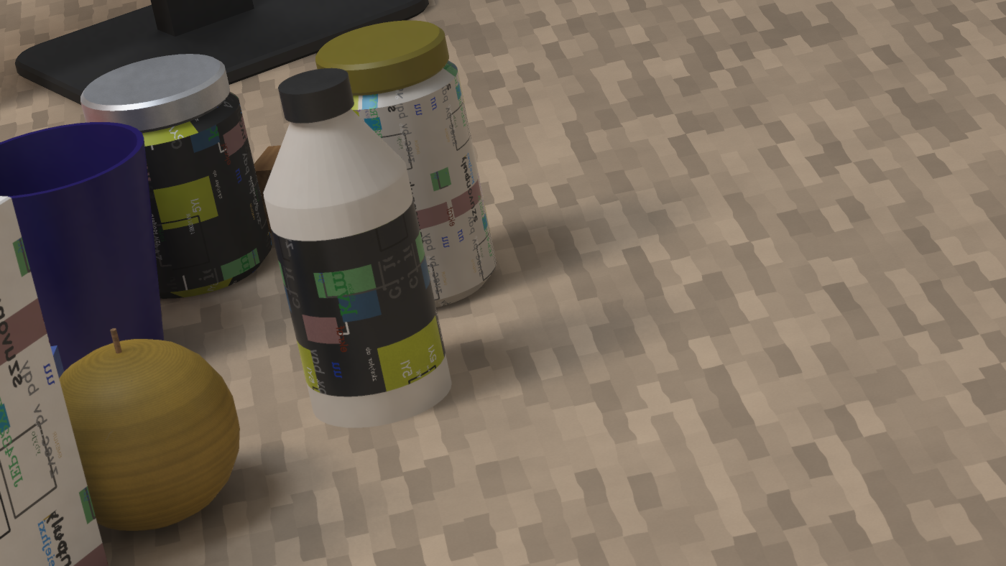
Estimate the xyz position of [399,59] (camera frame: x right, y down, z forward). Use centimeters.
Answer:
(-4.7, -10.0, 138.3)

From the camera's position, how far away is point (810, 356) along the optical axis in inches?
51.46

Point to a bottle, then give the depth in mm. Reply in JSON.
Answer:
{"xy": [352, 261], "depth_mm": 1294}

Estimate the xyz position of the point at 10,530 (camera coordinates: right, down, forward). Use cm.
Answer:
(-18.9, 9.5, 118.6)

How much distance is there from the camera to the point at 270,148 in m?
1.574

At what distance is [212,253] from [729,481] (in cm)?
36.9

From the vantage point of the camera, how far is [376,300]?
1302 mm

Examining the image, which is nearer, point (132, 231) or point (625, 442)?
point (625, 442)

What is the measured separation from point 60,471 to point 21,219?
0.651 ft

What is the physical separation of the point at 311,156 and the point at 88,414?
0.482 ft

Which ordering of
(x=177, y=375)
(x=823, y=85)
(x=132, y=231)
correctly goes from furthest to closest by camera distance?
1. (x=823, y=85)
2. (x=132, y=231)
3. (x=177, y=375)

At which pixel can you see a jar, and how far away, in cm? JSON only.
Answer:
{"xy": [190, 168], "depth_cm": 147.1}

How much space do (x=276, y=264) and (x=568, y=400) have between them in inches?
10.10

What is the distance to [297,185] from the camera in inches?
50.76

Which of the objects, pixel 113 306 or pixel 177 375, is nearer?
pixel 177 375

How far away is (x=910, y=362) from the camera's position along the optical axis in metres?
1.284

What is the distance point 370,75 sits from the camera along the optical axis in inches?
54.47

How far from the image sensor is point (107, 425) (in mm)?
1228

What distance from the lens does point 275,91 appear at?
176.7cm
